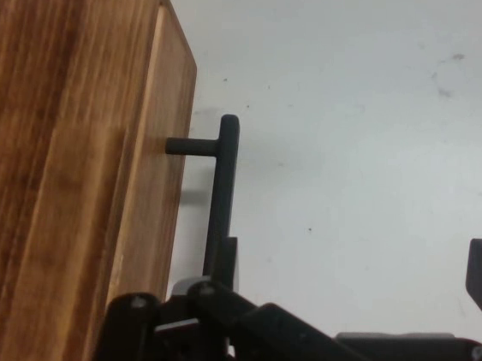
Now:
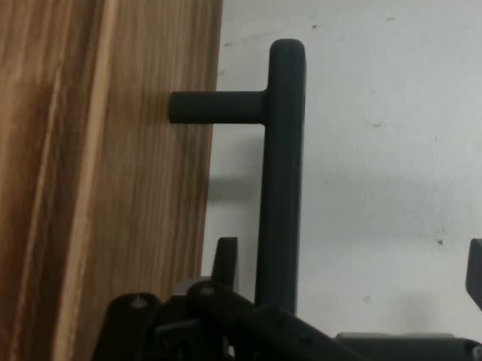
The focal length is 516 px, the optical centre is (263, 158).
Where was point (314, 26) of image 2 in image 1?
[248, 106]
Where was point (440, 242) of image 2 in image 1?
[310, 229]
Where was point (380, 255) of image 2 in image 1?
[277, 236]
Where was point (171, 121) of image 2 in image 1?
[166, 153]
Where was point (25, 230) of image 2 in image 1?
[111, 190]
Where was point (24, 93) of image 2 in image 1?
[111, 133]
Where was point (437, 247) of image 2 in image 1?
[308, 232]
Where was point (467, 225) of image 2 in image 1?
[325, 221]
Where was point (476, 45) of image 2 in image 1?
[336, 123]
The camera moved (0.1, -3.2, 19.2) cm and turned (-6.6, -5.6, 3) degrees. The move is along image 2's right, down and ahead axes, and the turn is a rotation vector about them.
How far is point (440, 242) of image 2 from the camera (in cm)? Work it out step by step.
Same point in image 1: (310, 229)
Lens distortion: small
Corrected for the turn = (310, 229) rotated by (6.6, 5.6, -3) degrees = (363, 166)
Disparity in x = 363 - 440 = -77 px
Pixels from centre = 363 - 263 = 100 px
Depth = (focal length · move right - pixels from centre · move ahead) / disparity = (516 · 0.1 - 100 · 19.2) / (-77) = (51.6 - 1920) / (-77) = -1868.4 / (-77) = 24.3 cm
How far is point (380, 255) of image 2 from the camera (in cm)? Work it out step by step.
Same point in image 1: (277, 236)
Lens distortion: small
Corrected for the turn = (277, 236) rotated by (6.6, 5.6, -3) degrees = (330, 174)
Disparity in y = 174 - 255 = -81 px
Pixels from centre = 174 - 158 = 16 px
Depth = (focal length · move down - pixels from centre · move ahead) / disparity = (516 · (-3.2) - 16 · 19.2) / (-81) = (-1651.2 - 307.2) / (-81) = -1958.4 / (-81) = 24.2 cm
